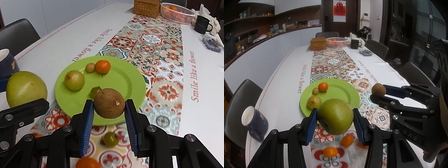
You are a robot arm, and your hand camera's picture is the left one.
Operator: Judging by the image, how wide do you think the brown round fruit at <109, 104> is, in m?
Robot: 0.027 m
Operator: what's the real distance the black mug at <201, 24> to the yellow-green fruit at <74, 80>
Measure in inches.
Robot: 29.9 in
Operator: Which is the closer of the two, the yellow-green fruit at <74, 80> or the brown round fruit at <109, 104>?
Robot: the brown round fruit
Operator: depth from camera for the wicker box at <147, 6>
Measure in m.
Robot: 0.745 m
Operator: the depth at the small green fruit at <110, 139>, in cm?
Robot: 21.2 cm
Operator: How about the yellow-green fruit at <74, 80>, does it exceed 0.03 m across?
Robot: yes
